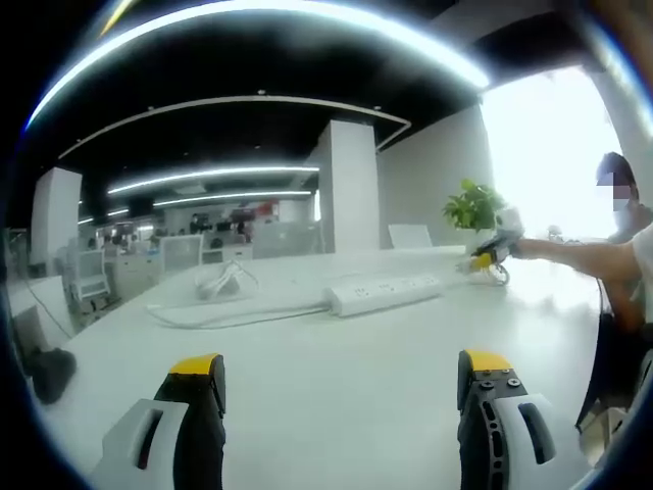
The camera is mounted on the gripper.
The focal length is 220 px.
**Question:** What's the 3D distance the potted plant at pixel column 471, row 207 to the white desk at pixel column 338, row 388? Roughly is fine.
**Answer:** about 98 centimetres

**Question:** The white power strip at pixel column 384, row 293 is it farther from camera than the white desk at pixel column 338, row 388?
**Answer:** yes

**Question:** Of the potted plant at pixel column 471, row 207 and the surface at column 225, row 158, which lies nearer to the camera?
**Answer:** the potted plant at pixel column 471, row 207

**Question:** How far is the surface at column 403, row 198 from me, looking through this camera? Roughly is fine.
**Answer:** about 321 centimetres

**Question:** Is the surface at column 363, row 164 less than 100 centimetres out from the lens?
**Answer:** no

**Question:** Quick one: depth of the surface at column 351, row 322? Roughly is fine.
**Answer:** about 28 centimetres

